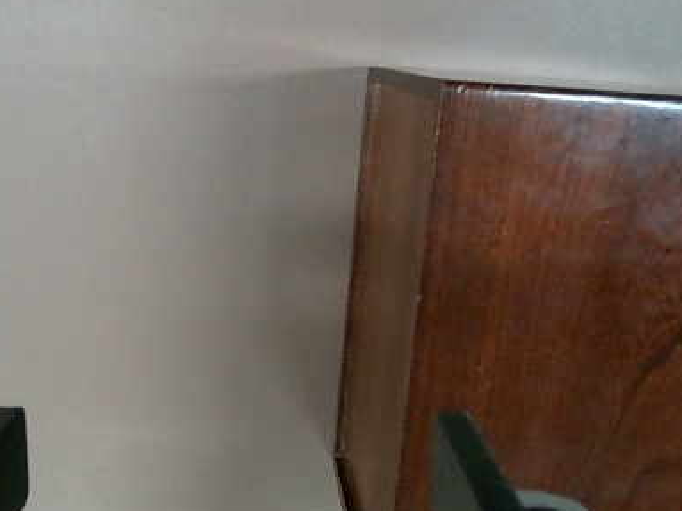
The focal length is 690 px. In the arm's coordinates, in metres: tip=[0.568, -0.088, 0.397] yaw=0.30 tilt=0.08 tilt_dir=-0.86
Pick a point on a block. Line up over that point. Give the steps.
Block: at (597, 271)
Going straight down, the gripper lands at: (243, 181)
Error right in the image ≈ 0.188 m
Error up in the image ≈ -0.019 m
Image right, in the arm's axes = (cos(yaw), sin(yaw)) = (cos(0.30), sin(0.30)) = (0.955, 0.296)
Image up, in the arm's axes = (-sin(yaw), cos(yaw)) = (-0.296, 0.955)
Move = error right × image right + error up × image up = 0.188 × (0.955, 0.296) + (-0.019) × (-0.296, 0.955) = (0.185, 0.038) m
Goal = tip + move = (0.568, -0.088) + (0.185, 0.038) = (0.753, -0.050) m
Length of the move = √(0.185² + 0.038²) = 0.189 m
Lined up to begin with (within 0.02 m)? 0.189 ≥ 0.02, so no
